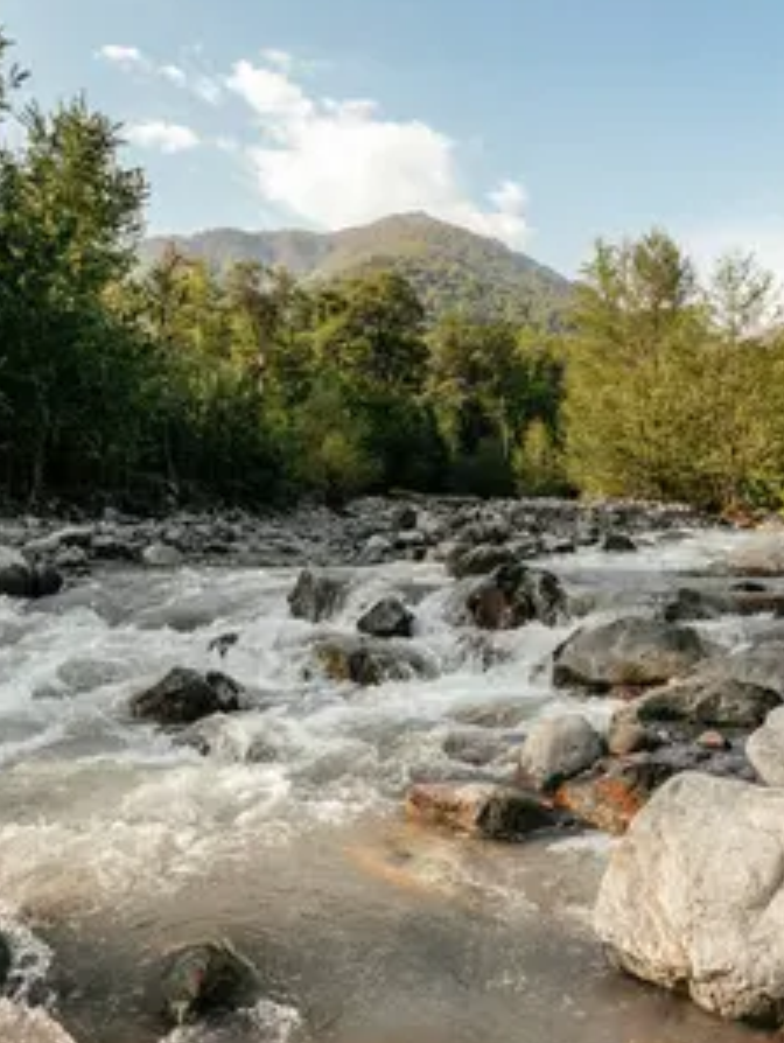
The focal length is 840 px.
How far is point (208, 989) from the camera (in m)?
2.78
